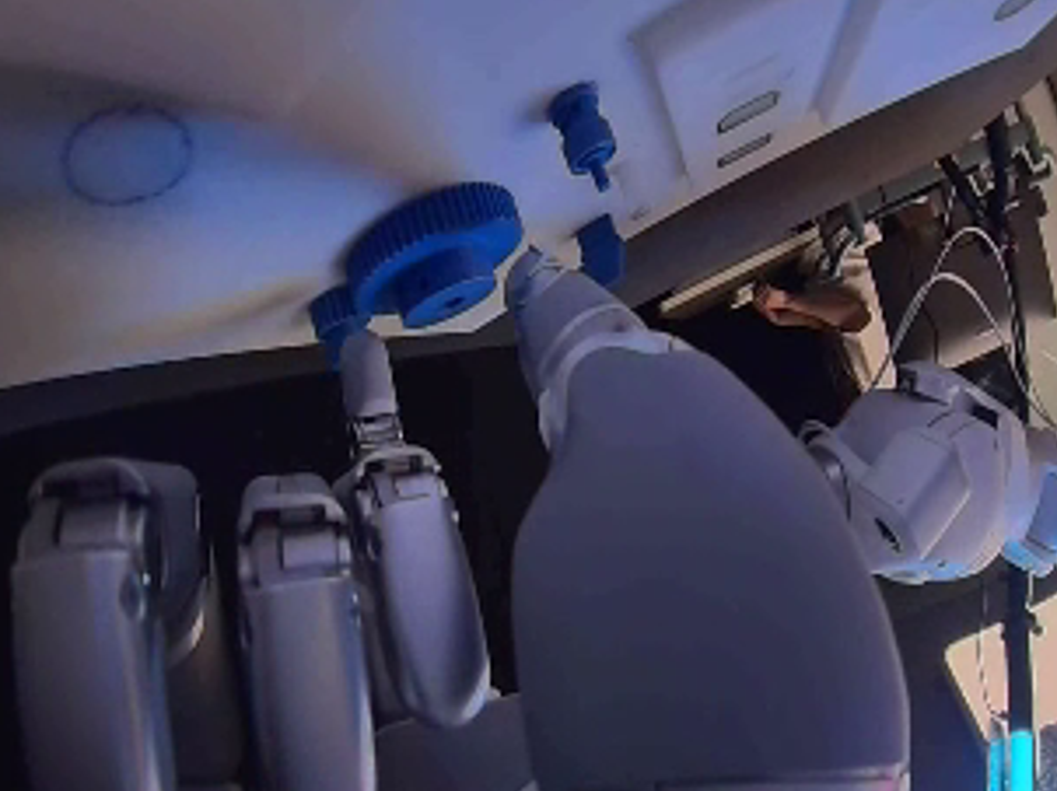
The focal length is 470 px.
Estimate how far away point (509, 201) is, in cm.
14.4
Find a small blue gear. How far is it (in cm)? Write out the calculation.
Pixel: (428, 257)
Edges: (350, 293), (517, 221)
Span in the image = sqrt((517 - 350)^2 + (293 - 221)^2) = 182 px
Real span ≈ 5.6 cm
Distance from the camera = focal length * real span / span in the image = 470 * 5.6 / 182 = 14.5 cm
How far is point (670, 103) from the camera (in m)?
0.12
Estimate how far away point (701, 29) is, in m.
0.09
